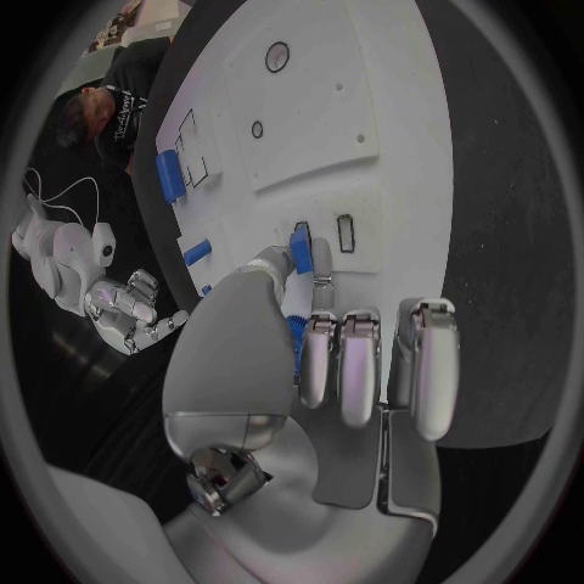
> Check: the spot at pixel (284, 226) nearer than 10 inches to camera?
yes
> Which of the spot at pixel (386, 368) and the spot at pixel (202, 155) is at the greater distance from the camera?
the spot at pixel (386, 368)
> Estimate the camera's range to the spot at pixel (381, 254). In inches, please. Roughly is fine. Spell it out.
four inches
> Work out how far the spot at pixel (239, 186) is from the camera's viewpoint. In inches, please. Roughly is fine. Spell it out.
six inches
> How much is the distance from the spot at pixel (248, 252) to the spot at pixel (183, 315)? In inches, please. Roughly is fine. Spell it out.
five inches
> Find the depth of the spot at pixel (248, 252). In inches, please. Roughly is fine. Spell it out.
eight inches
> Need depth of the spot at pixel (183, 315) from the camera. In inches, please. Roughly is fine. Spell it out.
eight inches
> The spot at pixel (239, 186) is how far from the spot at pixel (202, 155)? In inches, please. Roughly is fine. Spell it out.
two inches
